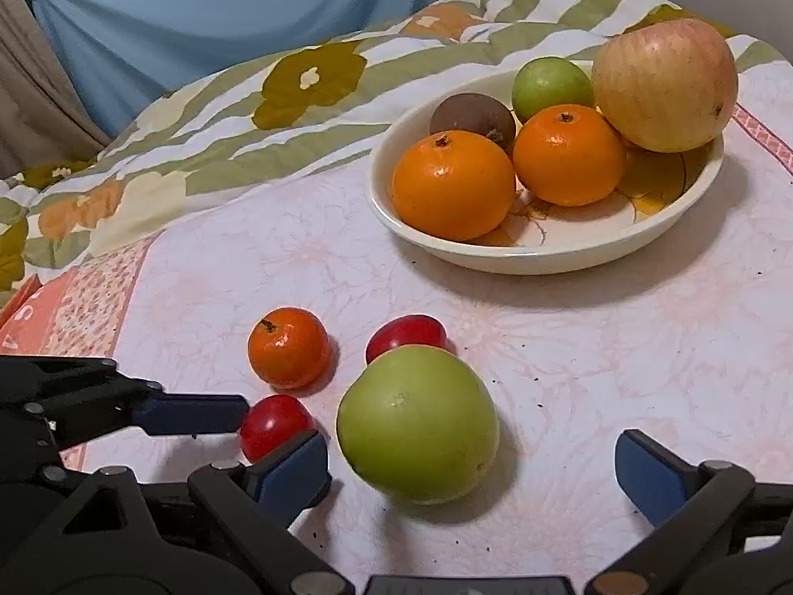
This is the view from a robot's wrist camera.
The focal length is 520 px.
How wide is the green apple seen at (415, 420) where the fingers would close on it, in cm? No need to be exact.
Approximately 5 cm.

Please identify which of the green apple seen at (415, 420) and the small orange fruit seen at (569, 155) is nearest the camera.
The green apple is in front.

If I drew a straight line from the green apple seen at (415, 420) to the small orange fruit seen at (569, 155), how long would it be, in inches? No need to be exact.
About 6 in.

